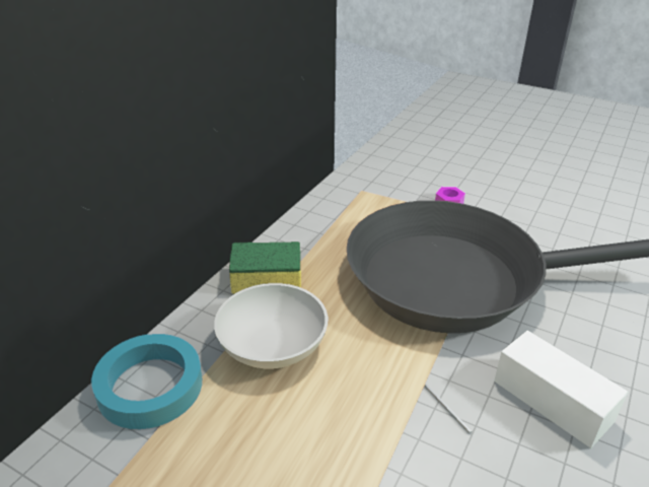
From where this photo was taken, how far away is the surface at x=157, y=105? 102.0 centimetres
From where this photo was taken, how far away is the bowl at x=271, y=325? 69.1 centimetres
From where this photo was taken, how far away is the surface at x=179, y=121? 108.1 centimetres
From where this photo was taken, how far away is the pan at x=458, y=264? 78.6 centimetres
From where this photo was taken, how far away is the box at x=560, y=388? 56.7 centimetres
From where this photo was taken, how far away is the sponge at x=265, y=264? 72.6 centimetres
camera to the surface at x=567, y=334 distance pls 68.9 centimetres
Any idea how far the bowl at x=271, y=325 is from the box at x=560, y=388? 31.1 centimetres
